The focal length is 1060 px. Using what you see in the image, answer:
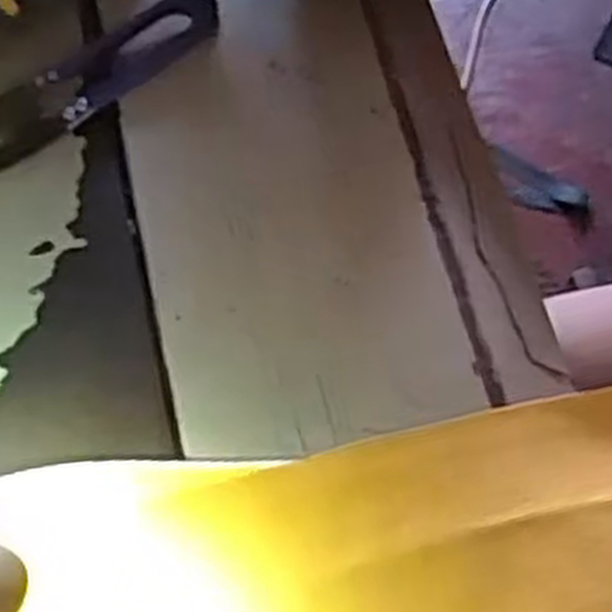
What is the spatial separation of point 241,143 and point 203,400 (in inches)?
3.73

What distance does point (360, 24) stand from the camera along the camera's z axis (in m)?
0.38

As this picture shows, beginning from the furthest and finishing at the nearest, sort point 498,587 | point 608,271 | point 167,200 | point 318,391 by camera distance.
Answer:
1. point 608,271
2. point 167,200
3. point 318,391
4. point 498,587

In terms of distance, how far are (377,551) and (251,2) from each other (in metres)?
0.20

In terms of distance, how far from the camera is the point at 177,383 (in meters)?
0.32

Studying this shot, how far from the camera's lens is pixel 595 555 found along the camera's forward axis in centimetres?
28.6

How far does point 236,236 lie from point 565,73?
1.11m

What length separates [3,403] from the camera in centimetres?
32.0

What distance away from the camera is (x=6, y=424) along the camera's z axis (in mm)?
317

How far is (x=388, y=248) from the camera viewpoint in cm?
34.2

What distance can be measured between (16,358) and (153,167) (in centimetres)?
7.8

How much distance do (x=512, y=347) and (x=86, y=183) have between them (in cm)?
14.9

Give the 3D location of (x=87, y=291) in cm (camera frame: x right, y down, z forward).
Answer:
(-6.7, -0.4, 34.0)

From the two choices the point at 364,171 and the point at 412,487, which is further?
the point at 364,171

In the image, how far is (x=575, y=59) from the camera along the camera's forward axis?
4.461ft

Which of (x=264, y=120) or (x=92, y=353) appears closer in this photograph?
(x=92, y=353)

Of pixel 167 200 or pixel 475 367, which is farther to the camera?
pixel 167 200

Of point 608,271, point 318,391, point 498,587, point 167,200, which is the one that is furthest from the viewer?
point 608,271

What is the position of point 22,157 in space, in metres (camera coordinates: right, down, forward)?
(-0.093, -0.049, 0.363)

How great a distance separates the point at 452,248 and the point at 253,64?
98 millimetres

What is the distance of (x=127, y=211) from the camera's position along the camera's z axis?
0.35 m

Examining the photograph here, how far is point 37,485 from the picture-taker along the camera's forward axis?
0.29m

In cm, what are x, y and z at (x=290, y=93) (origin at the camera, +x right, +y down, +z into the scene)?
(-0.5, -7.3, 37.2)
